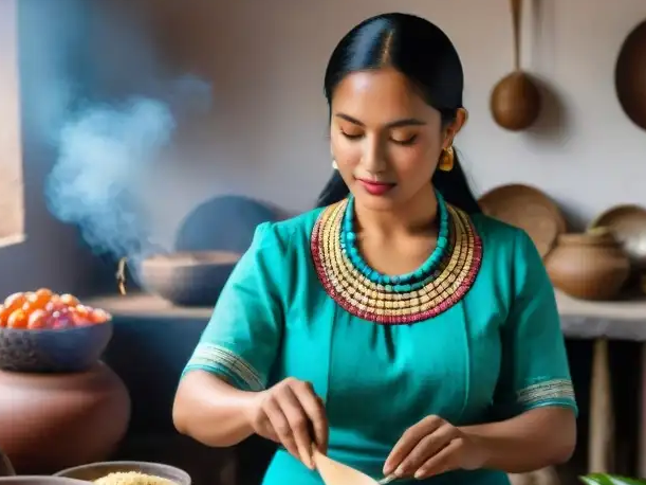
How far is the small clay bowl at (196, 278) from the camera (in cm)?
324.8
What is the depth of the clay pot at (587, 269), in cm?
326.2
